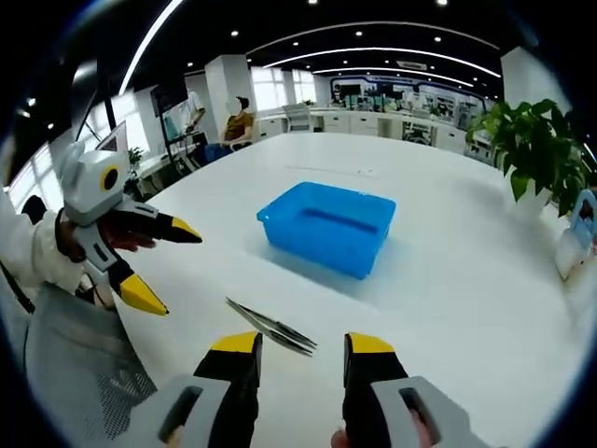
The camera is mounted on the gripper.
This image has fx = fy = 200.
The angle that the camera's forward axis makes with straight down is 55°.
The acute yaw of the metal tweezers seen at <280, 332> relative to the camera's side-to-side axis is 33°.
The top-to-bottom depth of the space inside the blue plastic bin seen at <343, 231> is 1.9 inches.
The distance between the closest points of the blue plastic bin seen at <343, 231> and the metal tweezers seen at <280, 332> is 3.5 inches.
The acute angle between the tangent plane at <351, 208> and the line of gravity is 11°.
